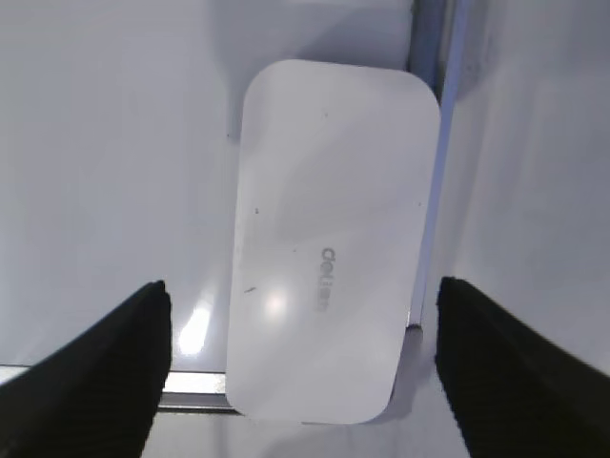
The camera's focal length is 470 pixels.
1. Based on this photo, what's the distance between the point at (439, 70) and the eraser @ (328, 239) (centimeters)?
7.3
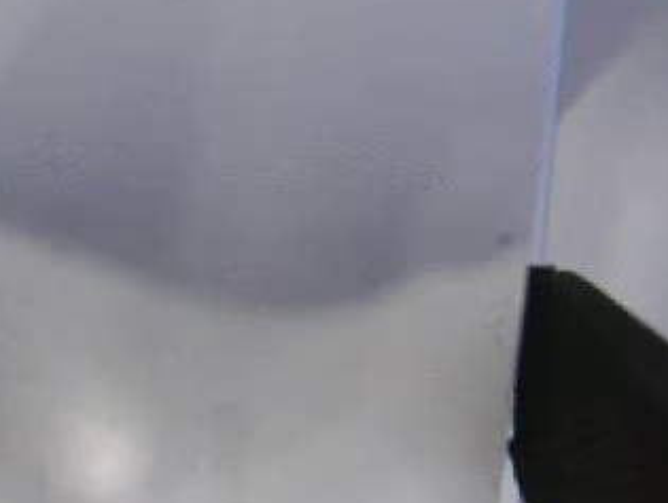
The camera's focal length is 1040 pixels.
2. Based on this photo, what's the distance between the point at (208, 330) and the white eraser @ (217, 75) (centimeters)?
2.7
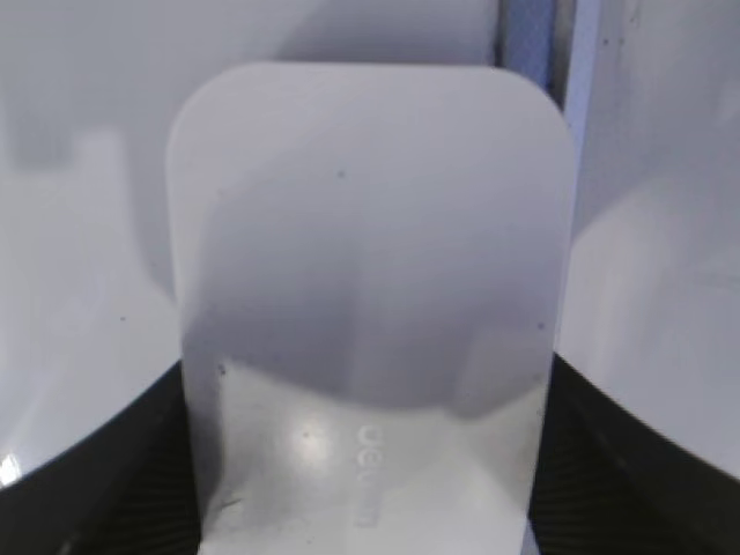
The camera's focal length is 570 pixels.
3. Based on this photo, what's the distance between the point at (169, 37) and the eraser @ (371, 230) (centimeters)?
5.6
